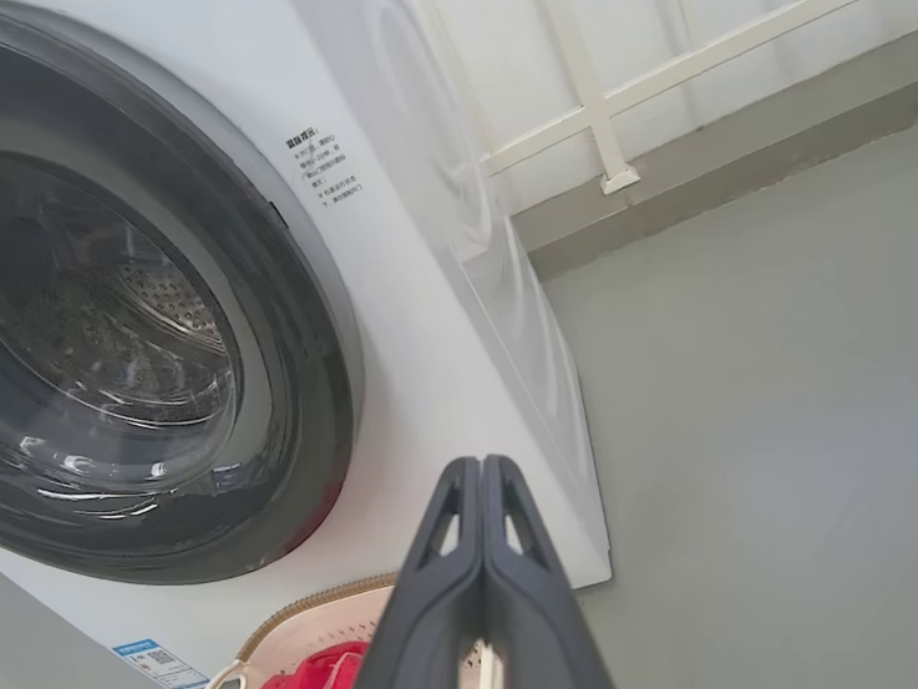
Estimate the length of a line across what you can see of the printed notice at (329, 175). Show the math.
Physical size ≈ 4.5 cm
Opposite edges: (305, 130), (343, 200)
Apparent size = √((343 − 305)² + (200 − 130)²) = 80 px
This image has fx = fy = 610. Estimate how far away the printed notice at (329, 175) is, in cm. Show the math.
Depth = focal length × physical size / apparent size = 610 × 4.5 / 80 = 34.3 cm
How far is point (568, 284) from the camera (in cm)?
116.3
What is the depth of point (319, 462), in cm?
43.5
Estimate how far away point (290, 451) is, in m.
0.44
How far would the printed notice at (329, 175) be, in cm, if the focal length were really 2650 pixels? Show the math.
Depth = focal length × physical size / apparent size = 2650 × 4.5 / 80 = 149.1 cm
